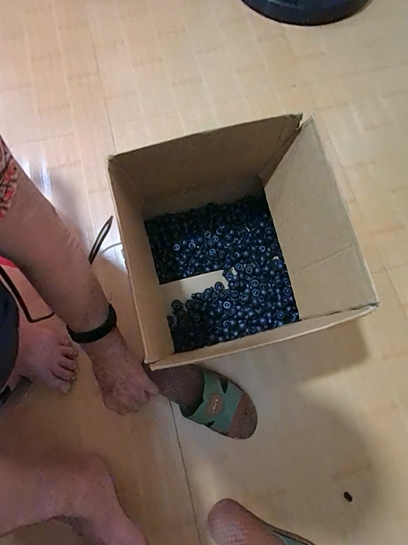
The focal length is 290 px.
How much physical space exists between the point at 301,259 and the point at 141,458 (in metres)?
0.449

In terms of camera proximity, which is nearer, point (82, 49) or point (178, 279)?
point (178, 279)

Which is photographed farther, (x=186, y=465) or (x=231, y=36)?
(x=231, y=36)

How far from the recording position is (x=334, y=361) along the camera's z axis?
0.561 metres

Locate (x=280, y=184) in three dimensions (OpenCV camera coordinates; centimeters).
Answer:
(12.7, -14.6, 48.0)

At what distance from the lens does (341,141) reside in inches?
26.02

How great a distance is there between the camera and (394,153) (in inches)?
25.41

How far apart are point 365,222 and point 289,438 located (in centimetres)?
46.7

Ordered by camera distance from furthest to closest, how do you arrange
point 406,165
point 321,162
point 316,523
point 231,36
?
point 231,36 → point 406,165 → point 316,523 → point 321,162

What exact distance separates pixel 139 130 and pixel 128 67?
0.622ft

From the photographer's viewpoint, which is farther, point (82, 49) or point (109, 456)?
point (82, 49)

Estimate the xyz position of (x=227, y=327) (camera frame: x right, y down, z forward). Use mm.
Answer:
(43, 100, 525)

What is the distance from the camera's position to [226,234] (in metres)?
0.587

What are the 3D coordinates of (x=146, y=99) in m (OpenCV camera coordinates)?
(-0.138, -0.415, 0.695)

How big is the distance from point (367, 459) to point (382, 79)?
844mm

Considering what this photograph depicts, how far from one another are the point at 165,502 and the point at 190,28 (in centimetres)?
105.1

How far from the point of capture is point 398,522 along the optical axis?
498 millimetres

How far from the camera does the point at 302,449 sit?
1.769 ft

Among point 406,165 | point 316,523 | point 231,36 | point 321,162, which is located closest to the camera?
point 321,162

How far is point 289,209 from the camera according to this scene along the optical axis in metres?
0.472

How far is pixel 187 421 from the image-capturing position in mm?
542

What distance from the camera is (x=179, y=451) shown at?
0.524m

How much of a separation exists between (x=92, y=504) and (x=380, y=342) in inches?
22.07
